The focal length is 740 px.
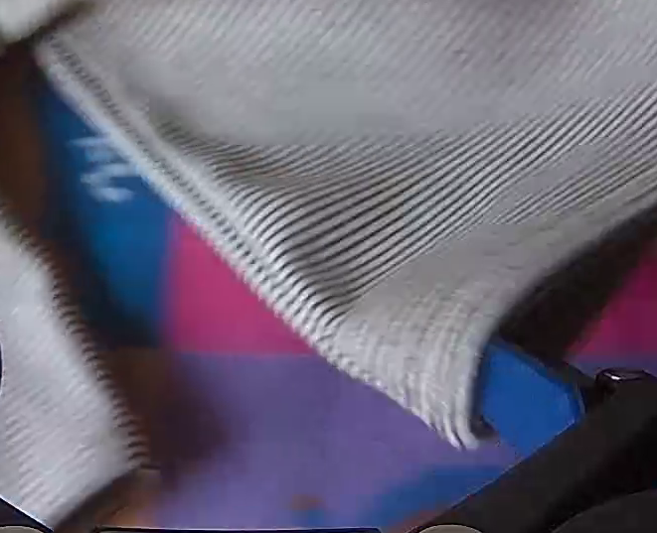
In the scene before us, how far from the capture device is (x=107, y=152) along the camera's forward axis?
263mm

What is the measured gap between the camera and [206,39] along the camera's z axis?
0.245 metres

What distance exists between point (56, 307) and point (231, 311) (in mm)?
59

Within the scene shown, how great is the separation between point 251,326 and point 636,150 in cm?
13.2

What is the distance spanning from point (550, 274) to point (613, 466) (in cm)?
6.6

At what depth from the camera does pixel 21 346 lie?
0.241m

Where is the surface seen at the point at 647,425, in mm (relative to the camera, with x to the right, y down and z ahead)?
(42, 22, 91)

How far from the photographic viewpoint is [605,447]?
86 millimetres

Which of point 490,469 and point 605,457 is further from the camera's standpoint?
point 490,469

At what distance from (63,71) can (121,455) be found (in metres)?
0.142

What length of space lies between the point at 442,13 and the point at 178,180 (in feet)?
0.331

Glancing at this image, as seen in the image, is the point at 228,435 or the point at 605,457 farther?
the point at 228,435

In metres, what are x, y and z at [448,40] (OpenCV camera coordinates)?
(0.039, -0.069, 0.223)

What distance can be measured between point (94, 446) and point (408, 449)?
0.327 ft

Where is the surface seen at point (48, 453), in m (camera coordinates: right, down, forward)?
(-0.092, 0.065, 0.234)

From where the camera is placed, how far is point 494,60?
21.7 cm

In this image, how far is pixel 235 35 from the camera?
0.793 feet

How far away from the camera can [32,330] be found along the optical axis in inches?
9.48

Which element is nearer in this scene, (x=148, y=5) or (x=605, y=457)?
(x=605, y=457)

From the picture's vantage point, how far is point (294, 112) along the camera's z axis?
0.236 meters

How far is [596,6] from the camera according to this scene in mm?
211
